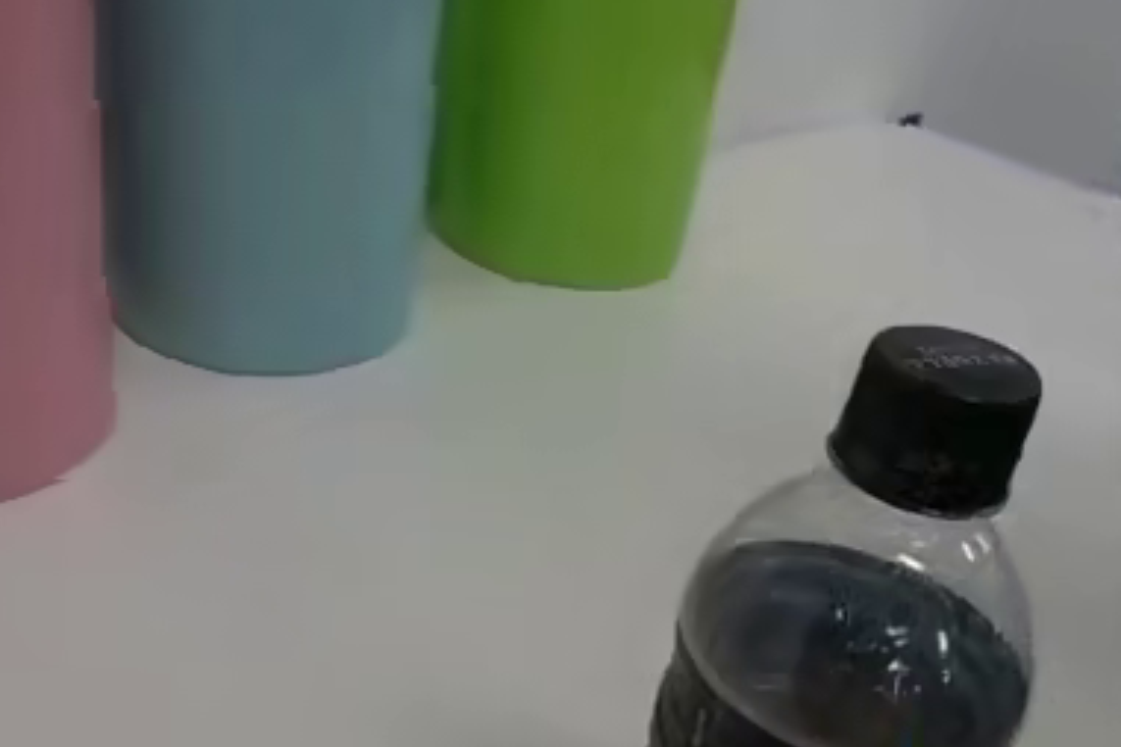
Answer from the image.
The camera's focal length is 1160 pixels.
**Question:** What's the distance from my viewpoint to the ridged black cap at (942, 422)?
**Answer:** The camera is 0.188 metres from the ridged black cap at (942, 422).

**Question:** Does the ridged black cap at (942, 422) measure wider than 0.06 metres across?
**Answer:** Nope.

